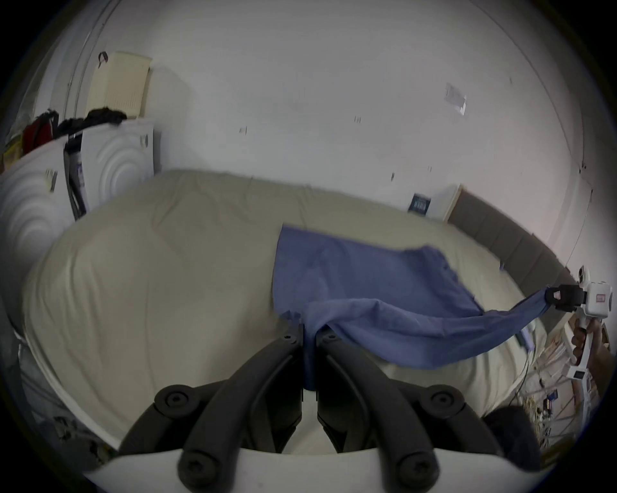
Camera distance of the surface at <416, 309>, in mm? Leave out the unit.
349

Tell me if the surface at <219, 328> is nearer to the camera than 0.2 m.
No.

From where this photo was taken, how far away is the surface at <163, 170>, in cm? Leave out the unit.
97.6

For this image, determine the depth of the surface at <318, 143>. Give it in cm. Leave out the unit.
97.5

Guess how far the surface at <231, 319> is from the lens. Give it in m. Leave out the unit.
0.257

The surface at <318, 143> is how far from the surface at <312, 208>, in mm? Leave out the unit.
538

